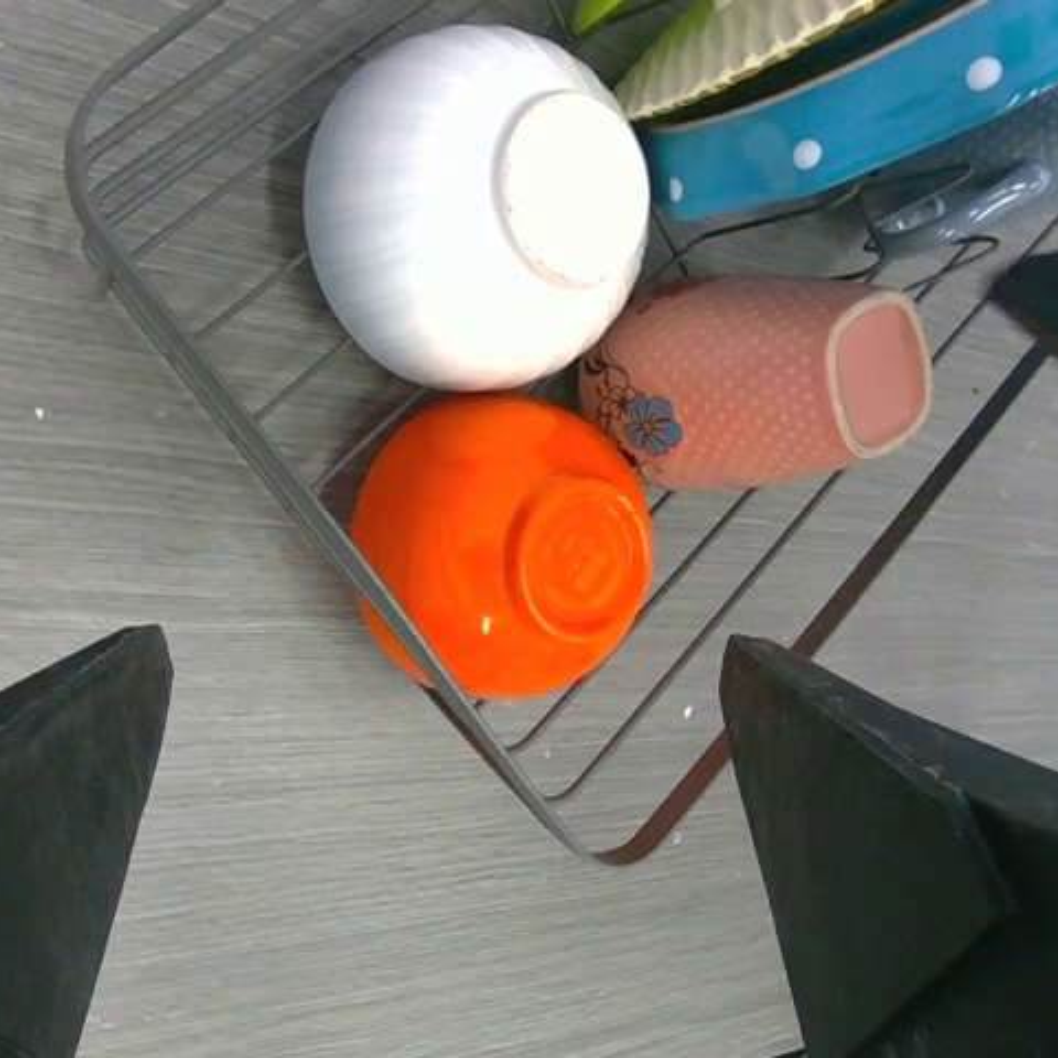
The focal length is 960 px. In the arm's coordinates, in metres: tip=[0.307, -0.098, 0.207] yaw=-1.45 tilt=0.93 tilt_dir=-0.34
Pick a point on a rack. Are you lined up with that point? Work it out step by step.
Rack: at (195, 115)
Where the gripper would land if lowered vertically: (148, 555)
Offset right in the image ≈ 0.016 m
Offset up in the image ≈ 0.142 m
Image right, in the arm's axes = (cos(yaw), sin(yaw)) = (cos(-1.45), sin(-1.45)) = (0.121, -0.993)
Image up, in the arm's axes = (-sin(yaw), cos(yaw)) = (0.993, 0.121)
Move = offset right × image right + offset up × image up = 0.016 × (0.121, -0.993) + 0.142 × (0.993, 0.121) = (0.143, 0.001) m
Goal = tip + move = (0.307, -0.098) + (0.143, 0.001) = (0.450, -0.097) m
Distance to move = √(0.143² + 0.001²) = 0.143 m
Lined up (within 0.02 m)? 0.143 ≥ 0.02, so no
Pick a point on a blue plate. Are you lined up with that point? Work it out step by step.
Blue plate: at (922, 71)
Where the gripper would land if lowered vertically: (148, 555)
Offset right in the image ≈ 0.160 m
Offset up in the image ≈ 0.131 m
Image right, in the arm's axes = (cos(yaw), sin(yaw)) = (cos(-1.45), sin(-1.45)) = (0.121, -0.993)
Image up, in the arm's axes = (-sin(yaw), cos(yaw)) = (0.993, 0.121)
Move = offset right × image right + offset up × image up = 0.160 × (0.121, -0.993) + 0.131 × (0.993, 0.121) = (0.149, -0.143) m
Goal = tip + move = (0.307, -0.098) + (0.149, -0.143) = (0.456, -0.241) m
Distance to move = √(0.149² + (-0.143)²) = 0.207 m
Lined up (within 0.02 m)? 0.207 ≥ 0.02, so no
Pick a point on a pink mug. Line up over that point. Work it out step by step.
Pink mug: at (752, 373)
Where the gripper would land if lowered vertically: (148, 555)
Offset right in the image ≈ 0.164 m
Offset up in the image ≈ 0.058 m
Image right, in the arm's axes = (cos(yaw), sin(yaw)) = (cos(-1.45), sin(-1.45)) = (0.121, -0.993)
Image up, in the arm's axes = (-sin(yaw), cos(yaw)) = (0.993, 0.121)
Move = offset right × image right + offset up × image up = 0.164 × (0.121, -0.993) + 0.058 × (0.993, 0.121) = (0.077, -0.156) m
Goal = tip + move = (0.307, -0.098) + (0.077, -0.156) = (0.384, -0.254) m
Distance to move = √(0.077² + (-0.156)²) = 0.174 m
Lined up before moving (within 0.02 m)? 0.174 ≥ 0.02, so no
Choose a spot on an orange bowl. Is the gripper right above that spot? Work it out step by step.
Orange bowl: at (501, 508)
Where the gripper would land if lowered vertically: (148, 555)
Offset right in the image ≈ 0.090 m
Offset up in the image ≈ 0.016 m
Image right, in the arm's axes = (cos(yaw), sin(yaw)) = (cos(-1.45), sin(-1.45)) = (0.121, -0.993)
Image up, in the arm's axes = (-sin(yaw), cos(yaw)) = (0.993, 0.121)
Move = offset right × image right + offset up × image up = 0.090 × (0.121, -0.993) + 0.016 × (0.993, 0.121) = (0.027, -0.087) m
Goal = tip + move = (0.307, -0.098) + (0.027, -0.087) = (0.334, -0.185) m
Distance to move = √(0.027² + (-0.087)²) = 0.091 m
Lined up (within 0.02 m)? 0.091 ≥ 0.02, so no
